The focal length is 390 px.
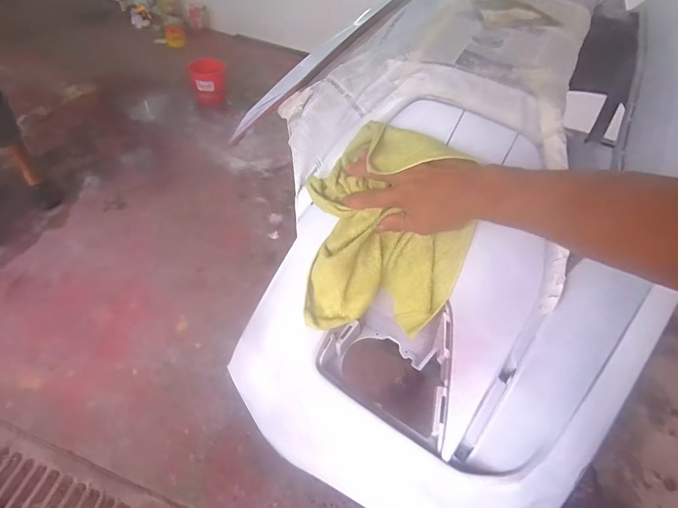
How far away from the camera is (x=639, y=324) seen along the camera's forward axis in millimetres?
455

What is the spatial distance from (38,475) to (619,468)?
1775mm

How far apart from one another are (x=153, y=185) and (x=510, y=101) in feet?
6.356

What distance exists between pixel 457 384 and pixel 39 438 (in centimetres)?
132.5

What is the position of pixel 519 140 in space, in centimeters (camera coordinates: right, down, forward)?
(22.0, -14.2, 51.4)

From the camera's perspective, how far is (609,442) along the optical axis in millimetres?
1291

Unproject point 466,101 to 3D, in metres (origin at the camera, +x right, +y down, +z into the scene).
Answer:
(0.169, -0.207, 0.552)

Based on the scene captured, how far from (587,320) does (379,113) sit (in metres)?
0.366

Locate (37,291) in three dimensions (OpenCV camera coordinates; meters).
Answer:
(-1.243, 0.156, 1.491)

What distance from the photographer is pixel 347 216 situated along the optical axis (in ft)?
1.701

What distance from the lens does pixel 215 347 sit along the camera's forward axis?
4.728 ft

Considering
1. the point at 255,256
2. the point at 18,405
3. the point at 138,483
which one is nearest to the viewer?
the point at 138,483

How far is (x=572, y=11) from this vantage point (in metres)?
0.726

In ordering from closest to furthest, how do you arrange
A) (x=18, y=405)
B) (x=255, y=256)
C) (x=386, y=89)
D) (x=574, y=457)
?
(x=574, y=457)
(x=386, y=89)
(x=18, y=405)
(x=255, y=256)

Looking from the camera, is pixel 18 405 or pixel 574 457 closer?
pixel 574 457

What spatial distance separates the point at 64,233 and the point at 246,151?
1164 mm

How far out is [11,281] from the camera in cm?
149.5

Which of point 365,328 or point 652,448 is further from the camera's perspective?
point 652,448

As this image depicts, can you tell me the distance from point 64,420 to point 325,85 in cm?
127.5

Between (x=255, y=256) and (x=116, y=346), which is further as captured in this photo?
(x=255, y=256)

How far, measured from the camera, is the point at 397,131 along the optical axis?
0.517 m

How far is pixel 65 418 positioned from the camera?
3.799ft

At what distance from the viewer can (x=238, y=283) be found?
5.620ft
